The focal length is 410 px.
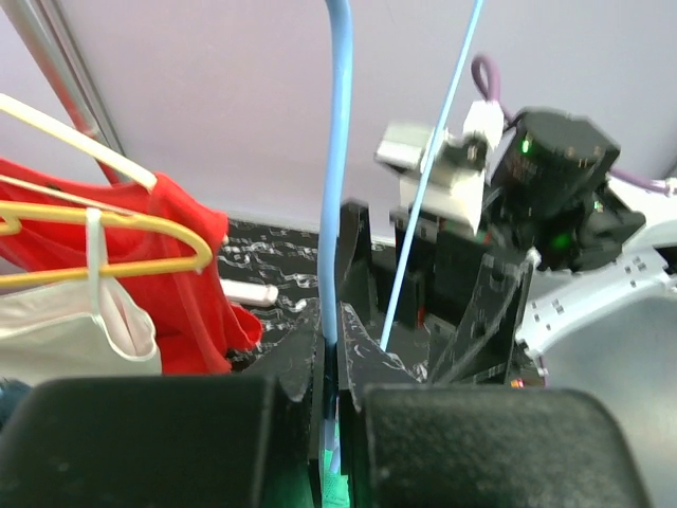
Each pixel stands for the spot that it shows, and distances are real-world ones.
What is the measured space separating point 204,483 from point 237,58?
2.360 ft

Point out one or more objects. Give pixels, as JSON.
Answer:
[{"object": "blue hanger", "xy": [336, 160]}]

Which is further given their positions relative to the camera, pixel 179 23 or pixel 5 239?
pixel 179 23

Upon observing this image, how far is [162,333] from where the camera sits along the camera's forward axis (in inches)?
24.98

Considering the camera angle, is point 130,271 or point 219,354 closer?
point 130,271

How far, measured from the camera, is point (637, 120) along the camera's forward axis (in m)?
0.617

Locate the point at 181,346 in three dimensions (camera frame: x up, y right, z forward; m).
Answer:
(-0.135, -0.241, 0.623)

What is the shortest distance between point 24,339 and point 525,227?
480 millimetres

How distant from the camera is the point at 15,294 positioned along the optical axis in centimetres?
38.3

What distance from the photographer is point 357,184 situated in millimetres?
809

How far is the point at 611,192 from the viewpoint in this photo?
35.1 centimetres

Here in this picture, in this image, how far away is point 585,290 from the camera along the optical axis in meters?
0.530

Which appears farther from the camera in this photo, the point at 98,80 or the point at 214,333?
the point at 98,80

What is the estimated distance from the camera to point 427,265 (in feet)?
0.941

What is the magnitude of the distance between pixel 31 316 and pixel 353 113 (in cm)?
53.2

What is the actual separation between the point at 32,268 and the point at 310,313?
521 millimetres

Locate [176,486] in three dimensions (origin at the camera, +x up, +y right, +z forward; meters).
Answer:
(-0.019, -0.013, 0.034)

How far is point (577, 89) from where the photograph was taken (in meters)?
0.599
